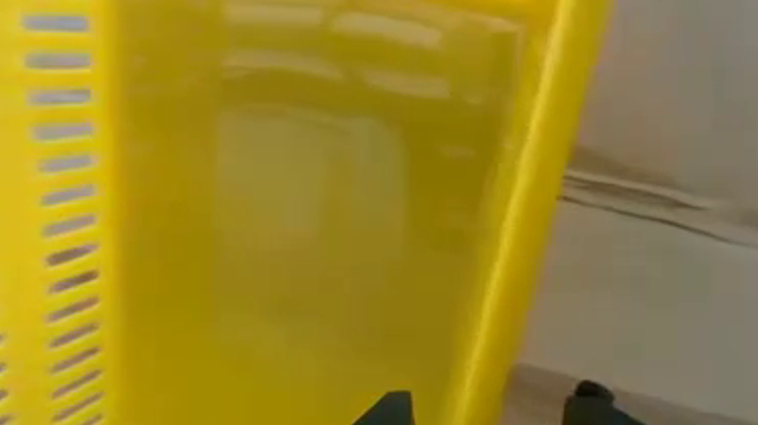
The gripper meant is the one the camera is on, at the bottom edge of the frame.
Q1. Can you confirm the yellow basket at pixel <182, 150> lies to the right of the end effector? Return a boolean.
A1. false

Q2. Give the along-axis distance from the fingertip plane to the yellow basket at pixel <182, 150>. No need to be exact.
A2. 6 centimeters

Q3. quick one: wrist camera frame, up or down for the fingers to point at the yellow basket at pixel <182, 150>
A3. up

